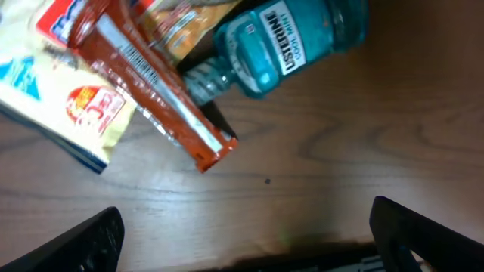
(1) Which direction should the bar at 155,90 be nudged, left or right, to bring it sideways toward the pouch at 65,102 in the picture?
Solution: left
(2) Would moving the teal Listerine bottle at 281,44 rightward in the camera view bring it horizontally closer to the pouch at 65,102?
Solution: no
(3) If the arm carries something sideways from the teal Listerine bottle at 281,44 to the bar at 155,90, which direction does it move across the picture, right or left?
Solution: left
